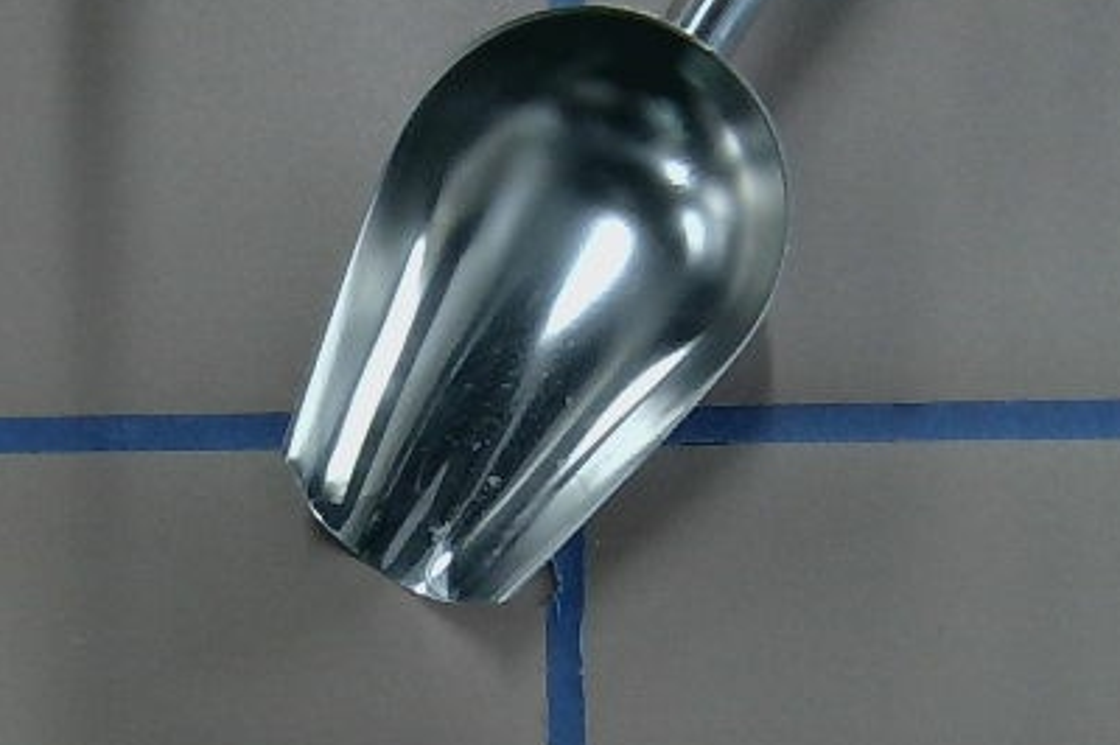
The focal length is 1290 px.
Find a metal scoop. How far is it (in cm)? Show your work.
Pixel: (567, 261)
Opposite edges: (393, 151), (767, 301)
Apparent size = sqrt((767 - 393)**2 + (301 - 151)**2) = 403 px
True size ~ 9.7 cm
Distance = focal length * true size / apparent size = 1290 * 9.7 / 403 = 31.0 cm
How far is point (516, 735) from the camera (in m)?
0.343
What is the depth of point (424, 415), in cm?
33.1
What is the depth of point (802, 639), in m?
0.337
